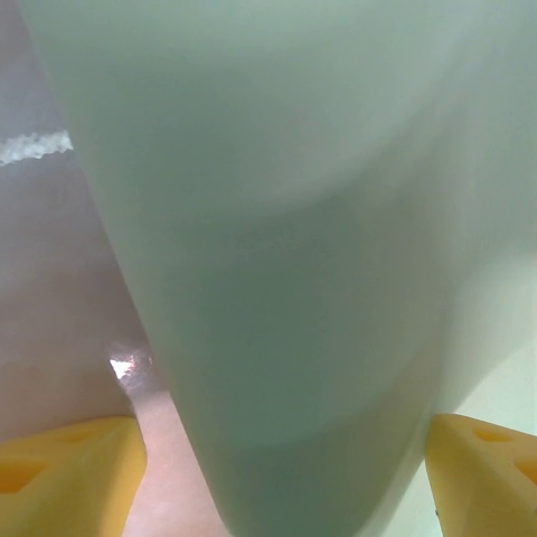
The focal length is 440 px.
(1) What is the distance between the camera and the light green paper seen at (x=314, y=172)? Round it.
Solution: Depth: 3 in.
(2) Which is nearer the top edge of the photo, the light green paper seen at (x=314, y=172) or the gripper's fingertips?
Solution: The light green paper seen at (x=314, y=172) is closer to the top edge than the gripper's fingertips.
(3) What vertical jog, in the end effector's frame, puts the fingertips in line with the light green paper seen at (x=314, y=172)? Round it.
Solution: Move the gripper 2 in up.
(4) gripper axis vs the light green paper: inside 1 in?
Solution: no
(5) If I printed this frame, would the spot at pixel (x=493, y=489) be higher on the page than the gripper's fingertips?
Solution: No.
